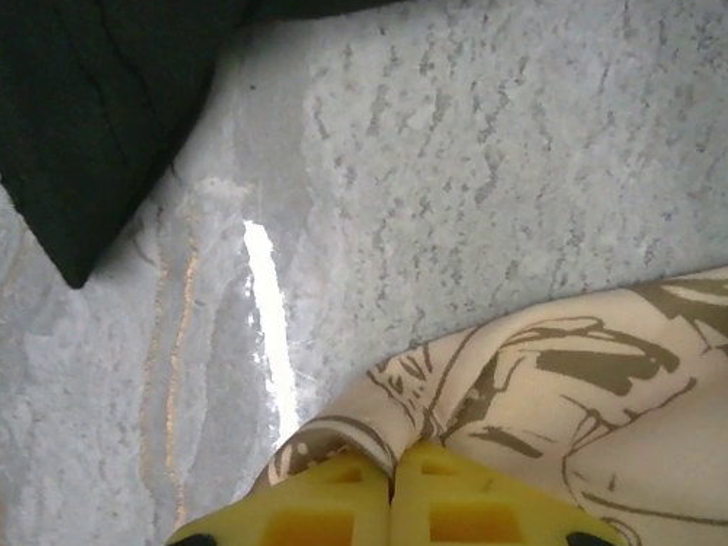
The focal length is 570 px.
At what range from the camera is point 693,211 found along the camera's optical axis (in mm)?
87

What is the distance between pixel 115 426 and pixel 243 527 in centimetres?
5.2

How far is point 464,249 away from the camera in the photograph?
0.09 m

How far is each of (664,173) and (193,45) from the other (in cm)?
7.6

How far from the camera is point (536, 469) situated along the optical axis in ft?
0.29

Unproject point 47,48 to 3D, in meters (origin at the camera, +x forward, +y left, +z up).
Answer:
(0.088, 0.049, 0.035)

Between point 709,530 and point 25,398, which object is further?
point 25,398

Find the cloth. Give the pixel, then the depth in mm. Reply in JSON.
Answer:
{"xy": [615, 388], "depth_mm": 85}

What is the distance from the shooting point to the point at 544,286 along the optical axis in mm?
92

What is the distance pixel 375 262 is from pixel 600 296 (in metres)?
0.04

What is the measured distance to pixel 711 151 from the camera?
3.37 inches

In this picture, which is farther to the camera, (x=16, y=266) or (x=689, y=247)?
(x=16, y=266)

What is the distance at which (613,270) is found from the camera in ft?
0.29

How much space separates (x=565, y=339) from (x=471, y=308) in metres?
0.02

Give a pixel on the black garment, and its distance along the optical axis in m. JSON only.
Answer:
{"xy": [77, 68], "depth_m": 0.090}

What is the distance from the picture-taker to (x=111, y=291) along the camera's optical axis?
0.11 m

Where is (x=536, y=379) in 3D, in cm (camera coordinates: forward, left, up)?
(8.8, -2.7, -1.7)

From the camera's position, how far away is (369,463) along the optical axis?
83 millimetres
